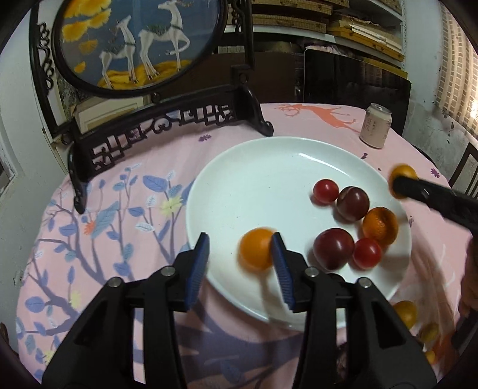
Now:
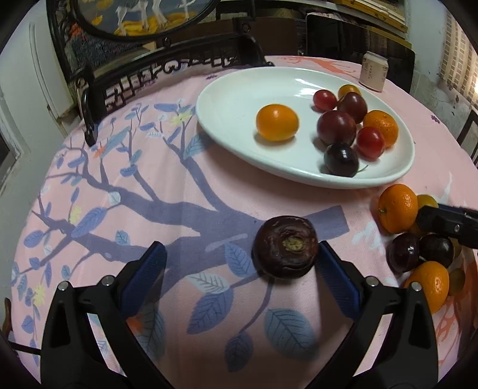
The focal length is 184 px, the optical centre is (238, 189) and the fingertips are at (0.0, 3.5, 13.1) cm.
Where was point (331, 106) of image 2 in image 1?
[332, 199]
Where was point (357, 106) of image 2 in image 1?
[359, 205]
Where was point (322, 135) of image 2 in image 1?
[317, 257]
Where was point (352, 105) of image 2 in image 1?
[354, 204]
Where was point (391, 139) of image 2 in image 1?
[388, 241]
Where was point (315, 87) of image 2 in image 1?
[317, 162]
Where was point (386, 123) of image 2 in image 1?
[386, 227]
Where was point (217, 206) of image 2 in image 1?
[211, 327]
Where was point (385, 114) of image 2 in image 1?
[385, 212]
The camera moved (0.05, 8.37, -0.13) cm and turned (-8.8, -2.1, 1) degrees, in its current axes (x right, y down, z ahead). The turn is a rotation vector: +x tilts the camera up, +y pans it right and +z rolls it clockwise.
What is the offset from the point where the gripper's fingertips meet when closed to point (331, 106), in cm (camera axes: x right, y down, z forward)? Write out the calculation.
In image 1: (332, 199)
Lens distortion: too large to triangulate
Estimated depth ≈ 19.2 cm
Right of the camera ≈ 11.6 cm
Down from the camera ≈ -10.4 cm
From the fingertips = (right, down, depth) - fingertips = (11.6, -10.4, 19.2) - (0.0, 3.5, 13.1) = (11.6, -13.9, 6.1) cm
Would closing now pinch that exact spot? no
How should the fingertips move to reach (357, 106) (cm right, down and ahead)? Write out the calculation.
In image 1: (359, 205)
Lens distortion: too large to triangulate
Estimated depth ≈ 16.3 cm
Right of the camera ≈ 13.7 cm
Down from the camera ≈ -9.5 cm
From the fingertips = (right, down, depth) - fingertips = (13.7, -9.5, 16.3) - (0.0, 3.5, 13.1) = (13.7, -13.0, 3.2) cm
Would closing now pinch that exact spot? no
